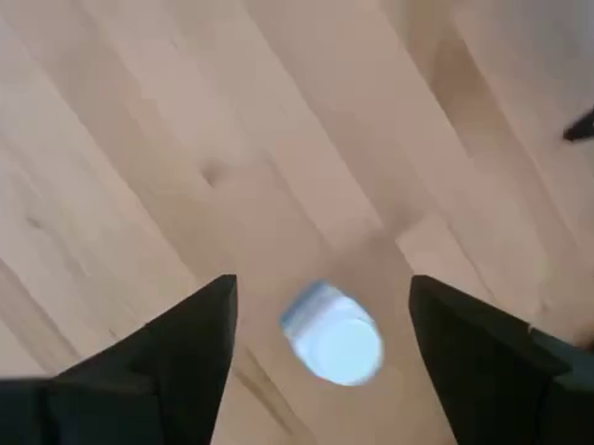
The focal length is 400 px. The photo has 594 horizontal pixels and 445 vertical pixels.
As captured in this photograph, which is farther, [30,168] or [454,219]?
[454,219]

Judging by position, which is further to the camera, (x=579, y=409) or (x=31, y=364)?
(x=31, y=364)

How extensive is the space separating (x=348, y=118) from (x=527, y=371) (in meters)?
0.263

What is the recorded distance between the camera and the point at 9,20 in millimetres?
256

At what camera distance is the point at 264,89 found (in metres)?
0.292

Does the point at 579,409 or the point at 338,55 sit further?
the point at 338,55

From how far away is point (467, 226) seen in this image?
327 millimetres

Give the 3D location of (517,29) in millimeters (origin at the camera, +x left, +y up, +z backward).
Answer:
(-177, 155, -321)

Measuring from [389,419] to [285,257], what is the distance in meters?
0.157

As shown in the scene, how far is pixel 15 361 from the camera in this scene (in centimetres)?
26.3

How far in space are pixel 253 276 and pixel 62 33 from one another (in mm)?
207

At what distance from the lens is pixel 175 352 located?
0.064 meters

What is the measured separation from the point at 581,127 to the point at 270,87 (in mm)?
259

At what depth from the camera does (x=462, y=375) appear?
0.083 m

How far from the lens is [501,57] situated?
1.048 feet

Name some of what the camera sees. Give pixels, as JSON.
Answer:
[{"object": "white-capped bottle", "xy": [332, 340]}]

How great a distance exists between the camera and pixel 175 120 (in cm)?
28.0

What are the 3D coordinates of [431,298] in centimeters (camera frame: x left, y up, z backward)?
(-3.2, -1.8, -9.5)
